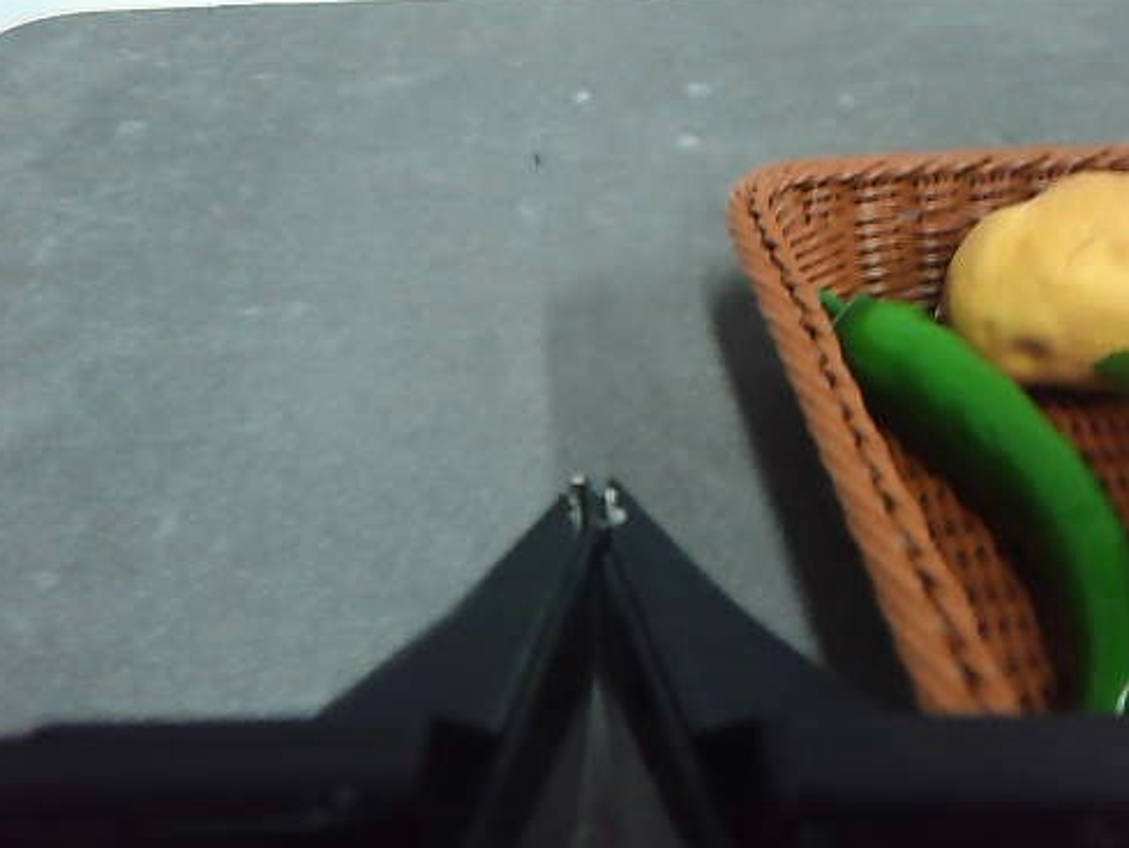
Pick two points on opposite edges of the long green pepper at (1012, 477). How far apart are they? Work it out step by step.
Real span ~ 3.1 cm
Endpoints: (972, 506), (1066, 439)
Apparent span = sqrt((1066 - 972)**2 + (506 - 439)**2) = 115 px
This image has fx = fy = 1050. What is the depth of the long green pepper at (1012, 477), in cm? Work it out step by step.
Depth = focal length * real span / apparent span = 1050 * 3.1 / 115 = 28.3 cm
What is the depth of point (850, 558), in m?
0.288
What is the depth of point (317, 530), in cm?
29.9
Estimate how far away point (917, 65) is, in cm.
61.3
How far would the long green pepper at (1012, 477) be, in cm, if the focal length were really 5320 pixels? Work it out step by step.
Depth = focal length * real span / apparent span = 5320 * 3.1 / 115 = 143.4 cm
